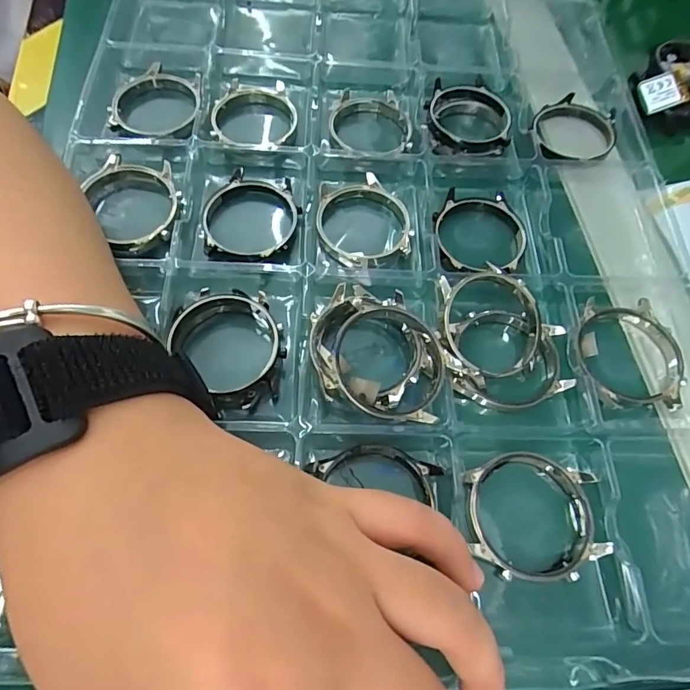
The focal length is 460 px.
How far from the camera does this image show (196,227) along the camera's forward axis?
0.228 metres

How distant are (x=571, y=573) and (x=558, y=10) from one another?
34.3 centimetres

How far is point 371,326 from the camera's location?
22.1 cm

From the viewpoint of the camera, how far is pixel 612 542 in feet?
0.557

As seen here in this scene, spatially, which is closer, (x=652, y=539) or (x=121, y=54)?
(x=652, y=539)

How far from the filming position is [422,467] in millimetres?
183

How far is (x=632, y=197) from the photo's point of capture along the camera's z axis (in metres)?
0.256

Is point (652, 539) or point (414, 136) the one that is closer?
point (652, 539)

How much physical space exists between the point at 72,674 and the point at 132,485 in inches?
1.58

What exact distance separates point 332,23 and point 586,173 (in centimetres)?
19.5

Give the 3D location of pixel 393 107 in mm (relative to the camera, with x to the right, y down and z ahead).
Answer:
(28, -136, 266)

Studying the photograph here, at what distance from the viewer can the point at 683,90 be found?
0.281 meters

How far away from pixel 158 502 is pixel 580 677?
15.4cm

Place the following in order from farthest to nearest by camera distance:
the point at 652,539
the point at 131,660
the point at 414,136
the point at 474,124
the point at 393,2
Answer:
the point at 393,2, the point at 474,124, the point at 414,136, the point at 652,539, the point at 131,660

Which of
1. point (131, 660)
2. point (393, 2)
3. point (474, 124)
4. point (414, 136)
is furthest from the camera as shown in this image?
point (393, 2)

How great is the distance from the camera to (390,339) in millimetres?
225

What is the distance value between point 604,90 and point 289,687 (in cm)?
33.7

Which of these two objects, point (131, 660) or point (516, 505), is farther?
point (516, 505)

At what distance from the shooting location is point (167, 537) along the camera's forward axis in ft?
0.354

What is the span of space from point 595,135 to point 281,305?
0.219 meters

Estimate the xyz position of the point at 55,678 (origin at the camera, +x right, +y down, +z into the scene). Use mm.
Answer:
(-64, 73, 102)

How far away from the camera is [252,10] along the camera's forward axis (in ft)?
0.998

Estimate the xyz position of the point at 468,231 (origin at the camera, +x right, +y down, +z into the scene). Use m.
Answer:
(0.064, -0.059, 0.242)
